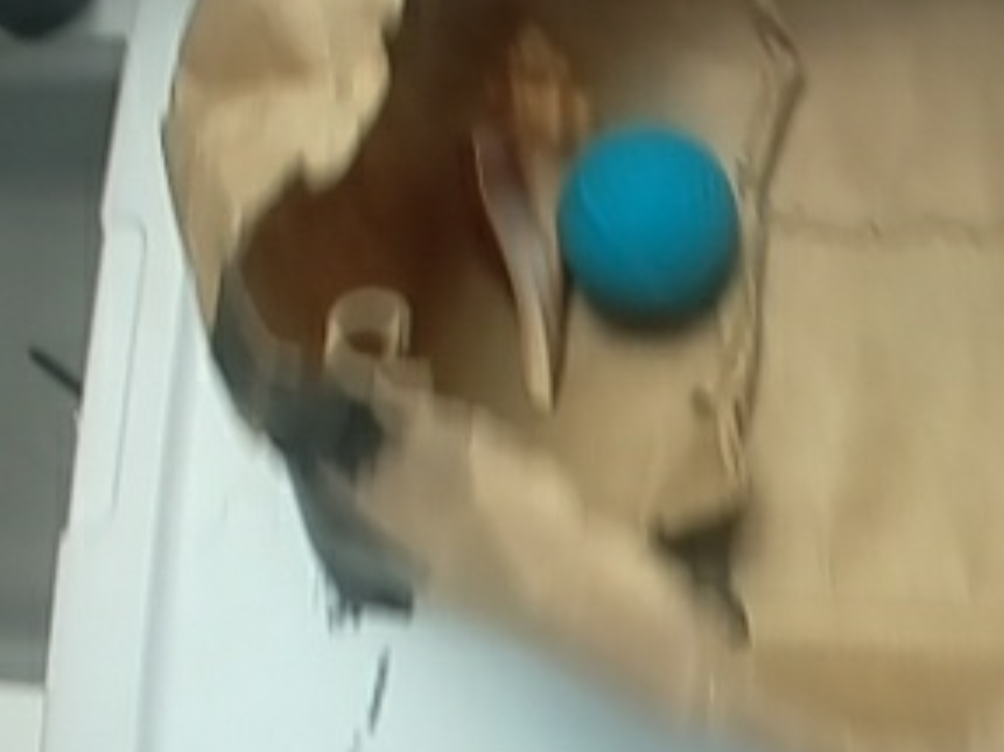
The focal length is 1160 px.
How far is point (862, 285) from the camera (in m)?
0.271
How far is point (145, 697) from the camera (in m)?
0.292
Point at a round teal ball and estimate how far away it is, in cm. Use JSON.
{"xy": [645, 215], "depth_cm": 24.8}
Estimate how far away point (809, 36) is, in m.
0.279
